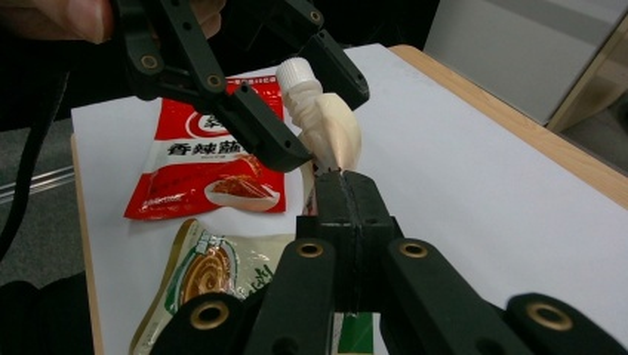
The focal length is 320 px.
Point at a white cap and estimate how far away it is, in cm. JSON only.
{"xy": [295, 73], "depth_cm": 13.7}
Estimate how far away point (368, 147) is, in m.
0.397
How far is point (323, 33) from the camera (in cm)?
16.2
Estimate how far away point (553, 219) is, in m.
0.330
